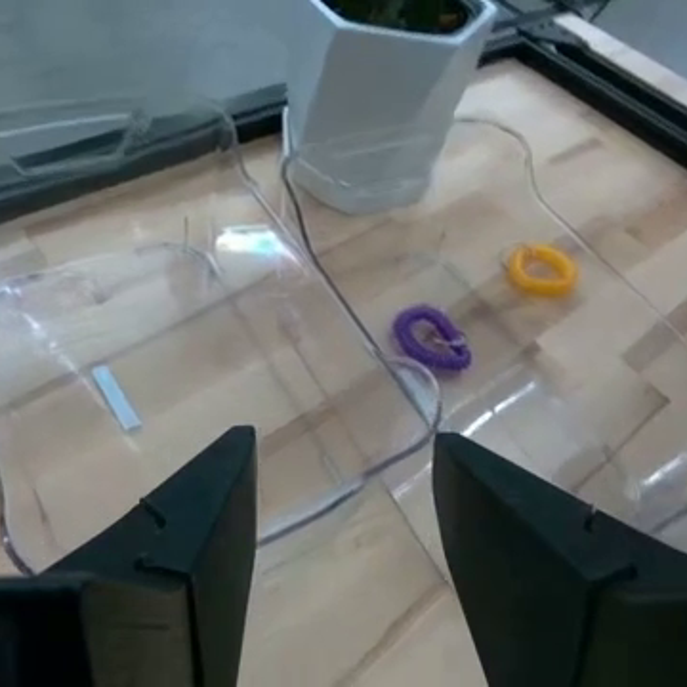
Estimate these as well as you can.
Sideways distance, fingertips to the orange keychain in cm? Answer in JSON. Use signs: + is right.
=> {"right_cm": 17.7}
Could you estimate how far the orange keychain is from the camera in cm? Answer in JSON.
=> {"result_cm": 45.5}
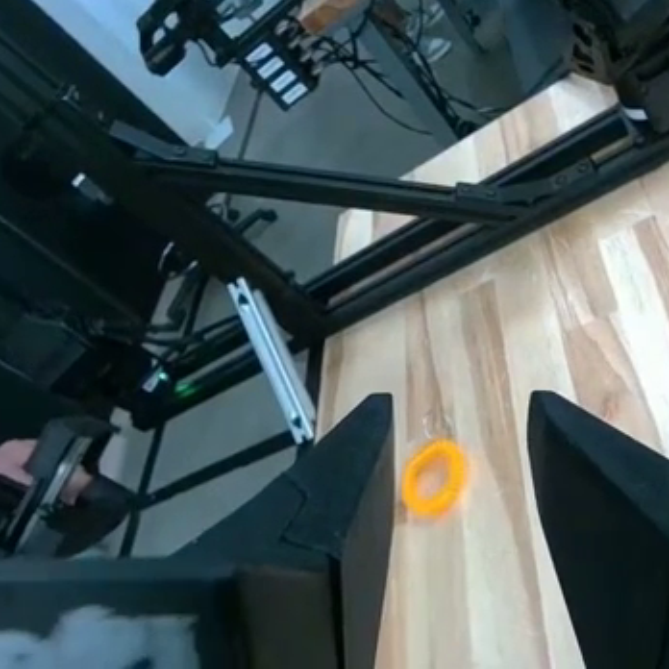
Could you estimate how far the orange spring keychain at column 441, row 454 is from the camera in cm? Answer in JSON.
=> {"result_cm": 43.7}
